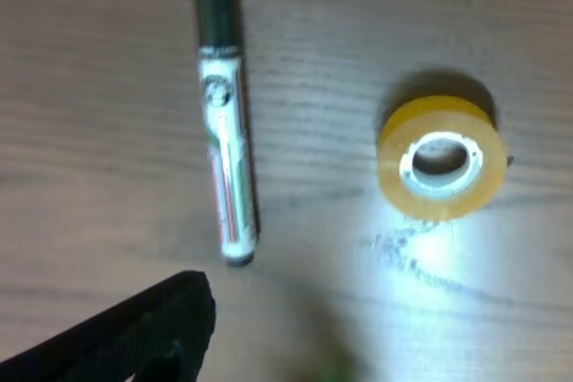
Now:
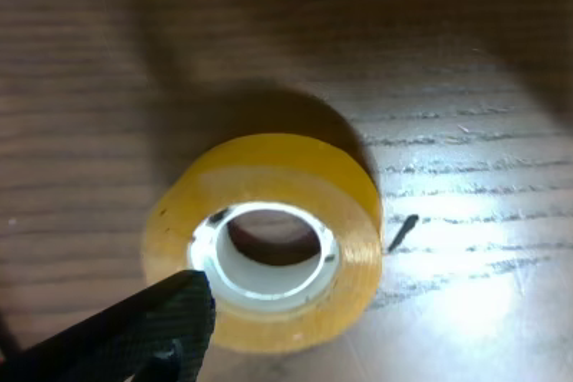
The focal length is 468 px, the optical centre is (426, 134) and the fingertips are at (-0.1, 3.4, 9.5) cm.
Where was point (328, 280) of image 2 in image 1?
[470, 181]
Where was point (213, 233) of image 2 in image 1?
[416, 148]
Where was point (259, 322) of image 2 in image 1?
[425, 202]
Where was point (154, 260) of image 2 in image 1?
[383, 158]
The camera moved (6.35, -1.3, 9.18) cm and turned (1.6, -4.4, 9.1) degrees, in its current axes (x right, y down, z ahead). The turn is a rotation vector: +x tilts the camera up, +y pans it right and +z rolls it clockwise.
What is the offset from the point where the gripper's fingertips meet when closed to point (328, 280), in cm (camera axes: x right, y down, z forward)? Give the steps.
In image 1: (470, 181)
Lens distortion: small
With the camera's turn undone = (470, 181) rotated by (-1.6, 4.4, -9.1) degrees = (515, 184)
Shift in x = 515 − 328 = 187 px
Pixels from centre = 515 − 426 = 89 px
Depth = (focal length × move right − pixels from centre × move ahead) / shift = (468 × 6.35 − 89 × 9.18) / 187 = (2971.8 − 817.02) / 187 = 2154.78 / 187 = 11.5 cm
Right of the camera = (x − centre x) × depth / focal length = (328 − 426) × 11.5 / 468 = -2.4 cm
Down from the camera = (y − centre y) × depth / focal length = (280 − 134) × 11.5 / 468 = 3.6 cm
From the fingertips = (right, down, depth) − fingertips = (-2.4, 3.6, 11.5) − (-0.1, 3.4, 9.5) = (-2.3, 0.2, 2.0) cm
Is that point where the fingertips would close? no
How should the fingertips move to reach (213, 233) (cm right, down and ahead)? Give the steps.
In image 1: (416, 148)
Lens distortion: small
With the camera's turn undone = (416, 148) rotated by (-1.6, 4.4, -9.1) degrees = (455, 160)
Shift in x = 455 − 213 = 242 px
Pixels from centre = 455 − 426 = 29 px
Depth = (focal length × move right − pixels from centre × move ahead) / shift = (468 × 6.35 − 29 × 9.18) / 242 = (2971.8 − 266.22) / 242 = 2705.58 / 242 = 11.2 cm
Right of the camera = (x − centre x) × depth / focal length = (213 − 426) × 11.2 / 468 = -5.1 cm
Down from the camera = (y − centre y) × depth / focal length = (233 − 134) × 11.2 / 468 = 2.4 cm
From the fingertips = (right, down, depth) − fingertips = (-5.1, 2.4, 11.2) − (-0.1, 3.4, 9.5) = (-5.0, -1.0, 1.7) cm
Is that point where the fingertips would close? no
